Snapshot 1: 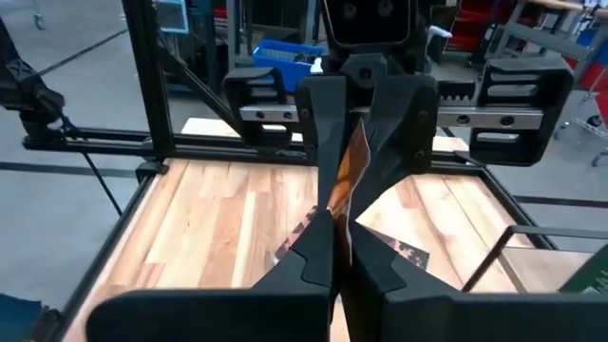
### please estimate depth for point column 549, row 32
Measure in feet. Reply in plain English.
From the lens, point column 549, row 32 is about 10.4 feet away.

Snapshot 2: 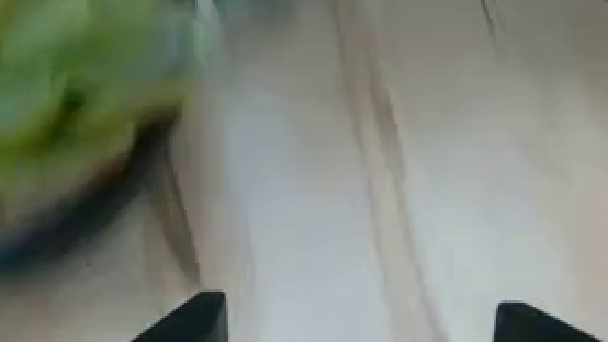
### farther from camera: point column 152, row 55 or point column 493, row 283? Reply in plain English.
In this photo, of point column 152, row 55 and point column 493, row 283, the more distant one is point column 493, row 283.

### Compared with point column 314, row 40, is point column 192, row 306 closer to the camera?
Yes

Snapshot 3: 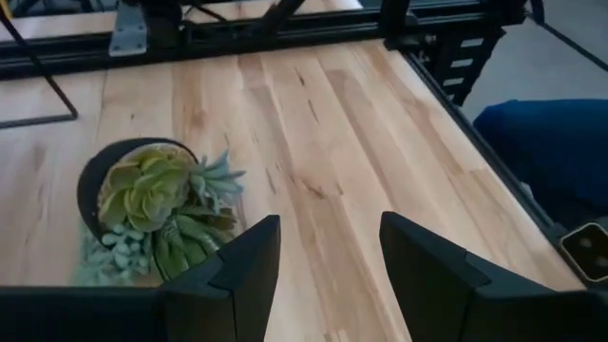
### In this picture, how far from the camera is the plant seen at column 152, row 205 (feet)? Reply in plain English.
From the lens, the plant seen at column 152, row 205 is about 0.8 feet away.

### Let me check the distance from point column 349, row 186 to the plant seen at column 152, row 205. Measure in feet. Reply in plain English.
Point column 349, row 186 and the plant seen at column 152, row 205 are 0.6 feet apart.

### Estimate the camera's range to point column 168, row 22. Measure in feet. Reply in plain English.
In camera coordinates, point column 168, row 22 has a depth of 1.4 feet.

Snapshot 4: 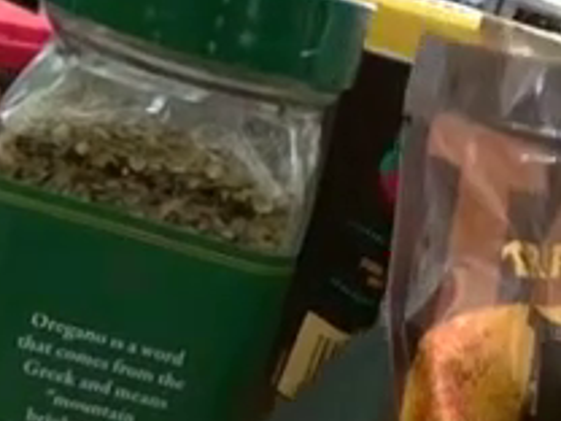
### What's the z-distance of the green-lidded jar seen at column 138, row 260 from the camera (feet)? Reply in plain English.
Relative to the camera, the green-lidded jar seen at column 138, row 260 sits at a depth of 0.4 feet.

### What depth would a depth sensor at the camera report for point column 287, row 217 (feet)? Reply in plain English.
Along the camera's viewing axis, point column 287, row 217 is 0.4 feet out.

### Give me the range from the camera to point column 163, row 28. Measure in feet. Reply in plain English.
In this image, the depth of point column 163, row 28 is roughly 0.3 feet.

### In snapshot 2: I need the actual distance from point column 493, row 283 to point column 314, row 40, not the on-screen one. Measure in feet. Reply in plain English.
Point column 314, row 40 lies at a distance from point column 493, row 283 of about 0.3 feet.

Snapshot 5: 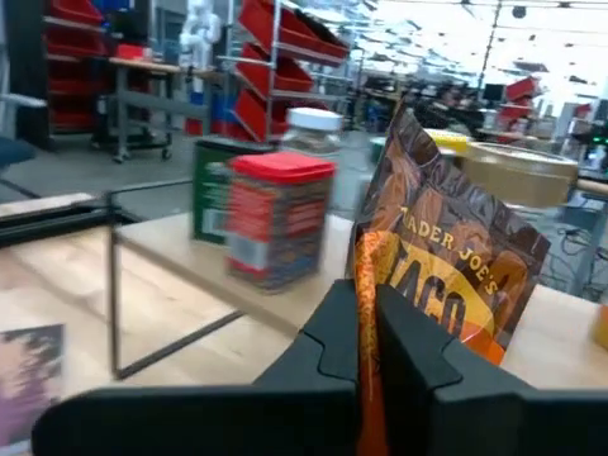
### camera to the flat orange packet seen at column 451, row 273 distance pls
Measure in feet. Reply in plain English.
The flat orange packet seen at column 451, row 273 lies at roughly 0.4 feet from the camera.

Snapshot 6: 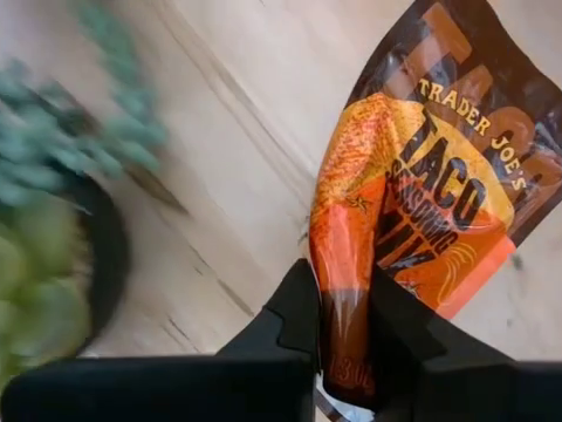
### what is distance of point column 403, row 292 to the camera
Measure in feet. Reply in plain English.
The distance between the camera and point column 403, row 292 comes out to 0.3 feet.

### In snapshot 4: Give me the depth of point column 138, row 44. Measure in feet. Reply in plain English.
Point column 138, row 44 lies at roughly 0.3 feet from the camera.

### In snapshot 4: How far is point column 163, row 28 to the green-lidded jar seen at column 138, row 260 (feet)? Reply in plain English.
The estimated distance from the green-lidded jar seen at column 138, row 260 to point column 163, row 28 is 0.1 feet.

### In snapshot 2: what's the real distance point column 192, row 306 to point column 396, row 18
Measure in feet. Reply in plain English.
Going straight from point column 192, row 306 to point column 396, row 18 covers 0.4 feet.

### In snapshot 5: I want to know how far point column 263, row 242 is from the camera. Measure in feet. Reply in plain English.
The distance between the camera and point column 263, row 242 comes out to 0.8 feet.

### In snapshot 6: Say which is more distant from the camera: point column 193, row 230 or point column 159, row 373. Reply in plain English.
Seen from the camera, of point column 193, row 230 and point column 159, row 373 the further one is point column 193, row 230.

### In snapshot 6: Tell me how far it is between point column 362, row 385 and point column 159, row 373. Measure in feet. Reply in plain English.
distance from point column 362, row 385 to point column 159, row 373 is roughly 0.2 feet

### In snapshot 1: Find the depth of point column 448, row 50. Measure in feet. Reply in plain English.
The depth of point column 448, row 50 is 13.5 feet.

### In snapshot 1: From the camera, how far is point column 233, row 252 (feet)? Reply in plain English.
The image puts point column 233, row 252 at a depth of 1.6 feet.

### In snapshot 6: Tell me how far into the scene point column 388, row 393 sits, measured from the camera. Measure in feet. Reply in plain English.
The depth of point column 388, row 393 is 0.2 feet.

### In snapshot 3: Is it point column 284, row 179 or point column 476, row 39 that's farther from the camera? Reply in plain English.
Measured from the camera, the farther of point column 284, row 179 and point column 476, row 39 is point column 476, row 39.

